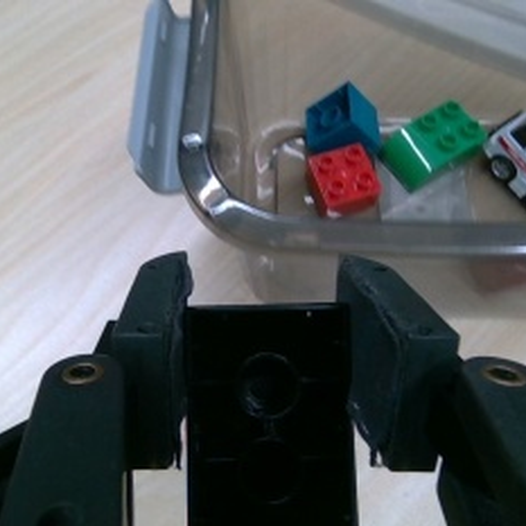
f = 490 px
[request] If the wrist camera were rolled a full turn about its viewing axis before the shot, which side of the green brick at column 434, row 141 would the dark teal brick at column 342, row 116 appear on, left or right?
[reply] Left.
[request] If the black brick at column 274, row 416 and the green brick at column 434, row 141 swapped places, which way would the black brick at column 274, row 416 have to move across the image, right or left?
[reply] Right.
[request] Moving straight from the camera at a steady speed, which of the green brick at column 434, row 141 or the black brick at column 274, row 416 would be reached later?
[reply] The green brick.
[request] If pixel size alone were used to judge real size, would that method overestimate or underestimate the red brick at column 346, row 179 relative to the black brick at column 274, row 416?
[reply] Underestimate.
